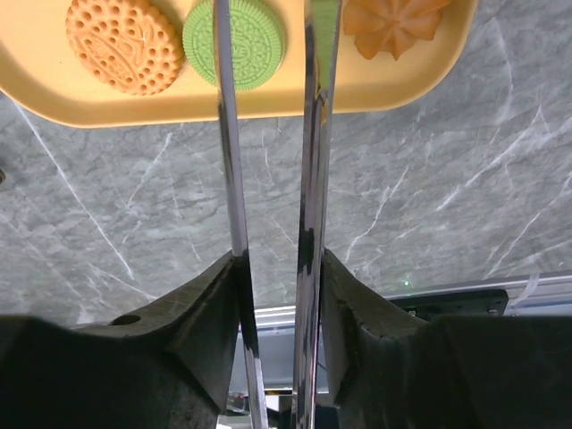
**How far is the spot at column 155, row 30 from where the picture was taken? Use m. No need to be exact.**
0.15 meters.

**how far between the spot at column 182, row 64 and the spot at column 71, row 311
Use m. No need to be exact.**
0.43 meters.

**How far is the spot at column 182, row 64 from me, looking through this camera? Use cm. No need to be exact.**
17 centimeters.

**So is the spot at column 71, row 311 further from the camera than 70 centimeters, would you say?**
No.

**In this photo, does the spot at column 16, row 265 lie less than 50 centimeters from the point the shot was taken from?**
Yes.

